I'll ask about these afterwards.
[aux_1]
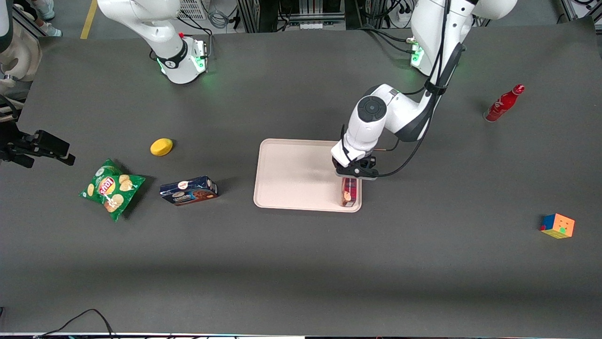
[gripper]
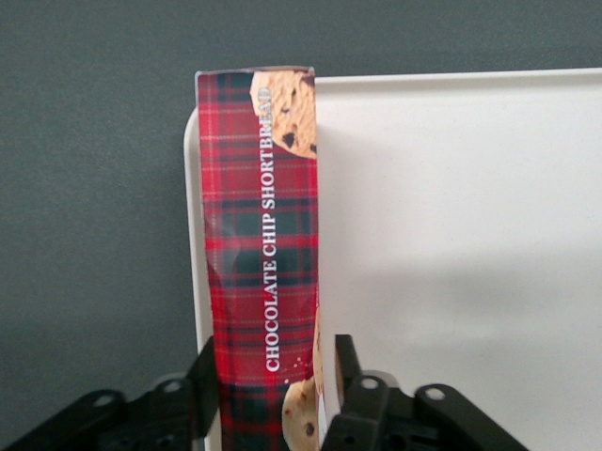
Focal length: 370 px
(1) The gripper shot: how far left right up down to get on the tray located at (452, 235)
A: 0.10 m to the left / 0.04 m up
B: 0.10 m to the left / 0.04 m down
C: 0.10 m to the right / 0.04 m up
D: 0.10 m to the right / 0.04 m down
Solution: C
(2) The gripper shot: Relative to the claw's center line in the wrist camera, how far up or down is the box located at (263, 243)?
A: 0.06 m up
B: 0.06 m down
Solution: A
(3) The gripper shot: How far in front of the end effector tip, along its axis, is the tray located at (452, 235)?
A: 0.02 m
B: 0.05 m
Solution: B
